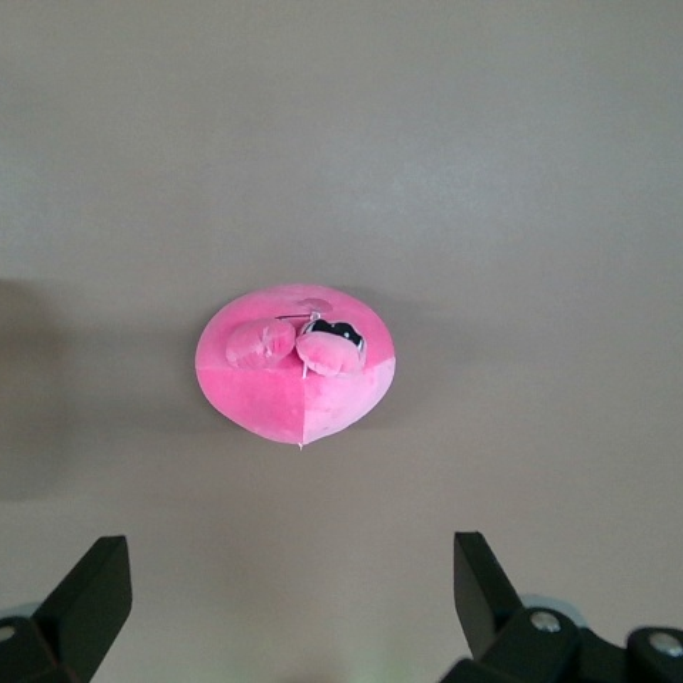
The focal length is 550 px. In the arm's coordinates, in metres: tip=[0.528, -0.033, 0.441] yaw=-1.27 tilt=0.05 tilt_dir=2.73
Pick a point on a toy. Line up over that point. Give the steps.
Toy: at (295, 359)
Going straight down, the gripper lands at: (323, 367)
Error right in the image ≈ -0.024 m
Error up in the image ≈ 0.004 m
Image right, in the arm's axes = (cos(yaw), sin(yaw)) = (cos(-1.27), sin(-1.27)) = (0.296, -0.955)
Image up, in the arm's axes = (-sin(yaw), cos(yaw)) = (0.955, 0.296)
Move = error right × image right + error up × image up = -0.024 × (0.296, -0.955) + 0.004 × (0.955, 0.296) = (-0.003, 0.024) m
Goal = tip + move = (0.528, -0.033) + (-0.003, 0.024) = (0.525, -0.009) m
Length of the move = √((-0.003)² + 0.024²) = 0.024 m
Lined up already (within 0.02 m)? 0.024 ≥ 0.02, so no
